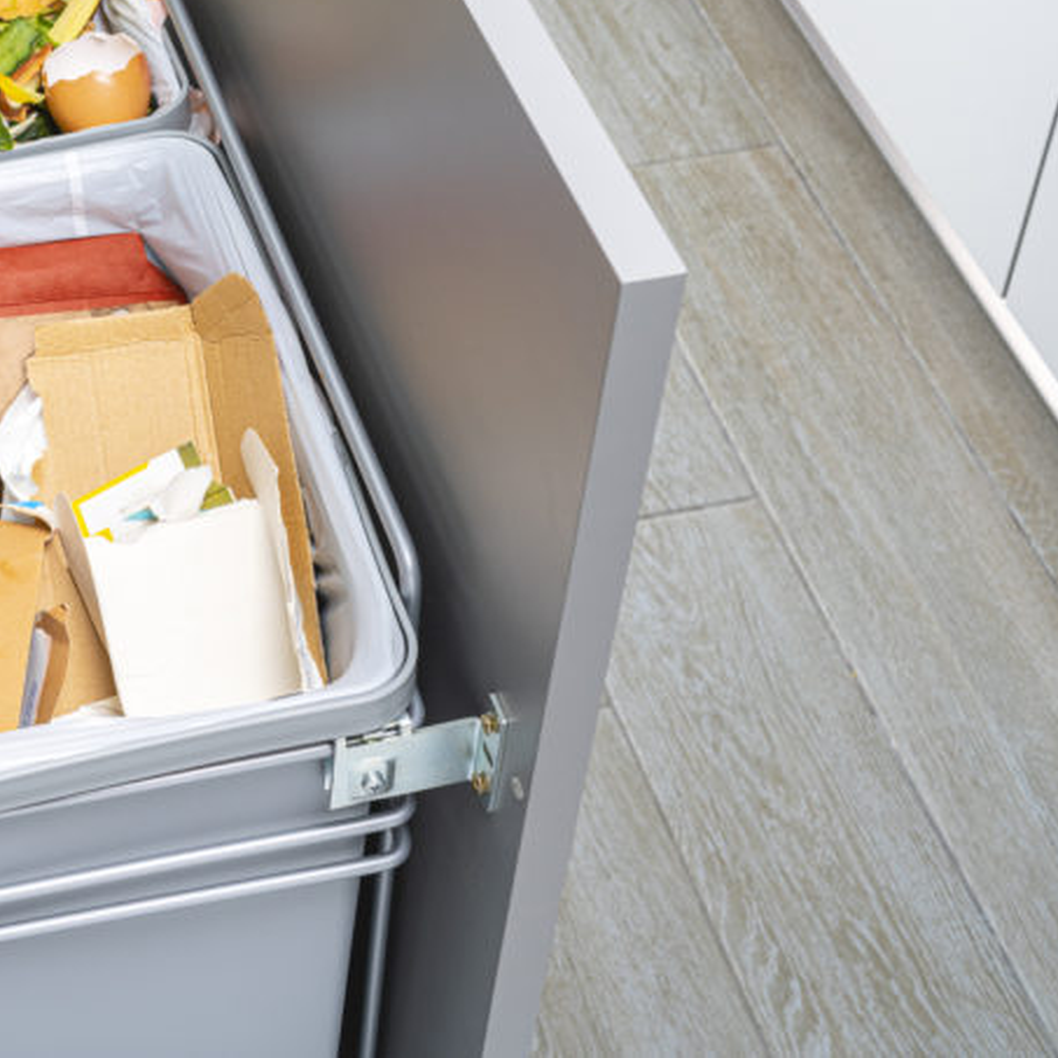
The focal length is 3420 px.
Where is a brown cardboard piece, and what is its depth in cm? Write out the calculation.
Position in the image: (171, 405)
Opposite edges: (38, 325), (311, 536)
Apparent size = sqrt((311 - 38)^2 + (536 - 325)^2) = 345 px
True size: about 16.1 cm
Distance from the camera = focal length * true size / apparent size = 3420 * 16.1 / 345 = 159.6 cm
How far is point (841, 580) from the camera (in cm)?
227.1
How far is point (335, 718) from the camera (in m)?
1.419
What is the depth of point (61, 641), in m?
1.564
